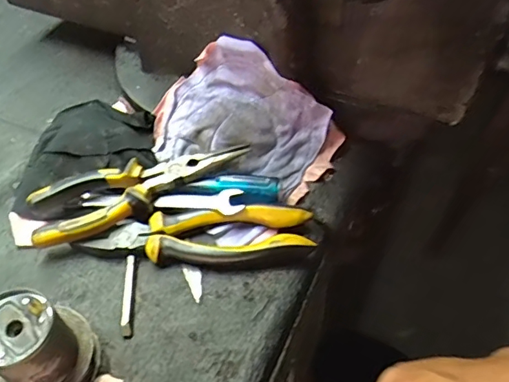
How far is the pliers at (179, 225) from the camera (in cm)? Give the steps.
Opposite edges: (81, 248), (300, 234)
Actual size parallel to the image plane: about 18.5 cm
Apparent size = sqrt((300 - 81)^2 + (248 - 234)^2) = 219 px
Focal length: about 500 px
Depth = focal length * actual size / apparent size = 500 * 18.5 / 219 = 42.2 cm
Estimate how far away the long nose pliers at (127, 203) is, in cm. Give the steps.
Opposite edges: (30, 237), (250, 146)
Actual size parallel to the image plane: about 20.6 cm
Apparent size = sqrt((250 - 30)^2 + (237 - 146)^2) = 238 px
Depth = focal length * actual size / apparent size = 500 * 20.6 / 238 = 43.3 cm
